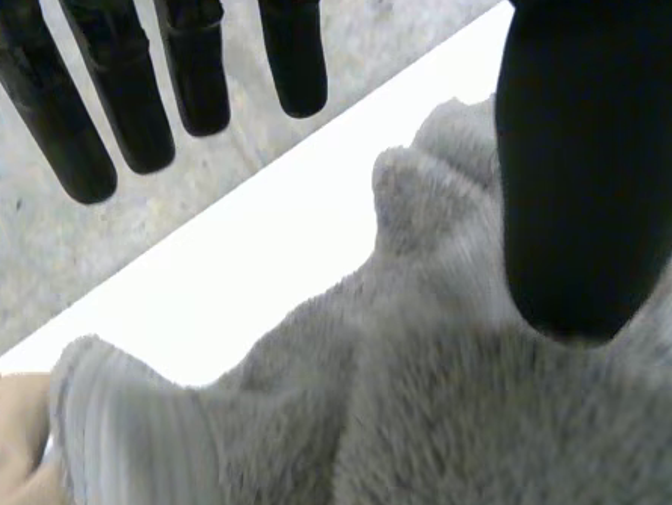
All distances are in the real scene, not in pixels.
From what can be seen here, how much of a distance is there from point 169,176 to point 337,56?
22.0 centimetres

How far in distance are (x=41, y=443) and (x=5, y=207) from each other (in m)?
0.368

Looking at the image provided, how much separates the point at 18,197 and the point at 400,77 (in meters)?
0.400

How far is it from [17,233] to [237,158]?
21.8cm

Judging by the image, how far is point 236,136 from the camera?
23.22 inches

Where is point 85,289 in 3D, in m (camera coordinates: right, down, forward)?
(-0.233, 0.034, 0.535)

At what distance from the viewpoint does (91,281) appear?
1.764ft

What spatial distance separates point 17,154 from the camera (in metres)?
0.494

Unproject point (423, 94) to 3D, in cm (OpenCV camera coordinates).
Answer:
(7.7, -13.9, 53.7)

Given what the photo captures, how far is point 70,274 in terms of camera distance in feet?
1.736

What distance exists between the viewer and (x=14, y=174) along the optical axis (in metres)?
0.494

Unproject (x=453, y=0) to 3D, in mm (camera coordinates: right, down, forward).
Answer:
(133, -286, 695)

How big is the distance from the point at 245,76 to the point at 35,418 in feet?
1.477

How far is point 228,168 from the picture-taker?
59.1cm

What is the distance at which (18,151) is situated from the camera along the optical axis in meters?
0.494

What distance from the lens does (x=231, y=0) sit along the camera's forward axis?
22.38 inches

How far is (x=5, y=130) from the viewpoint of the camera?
0.487 m

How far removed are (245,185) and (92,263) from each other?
164 mm
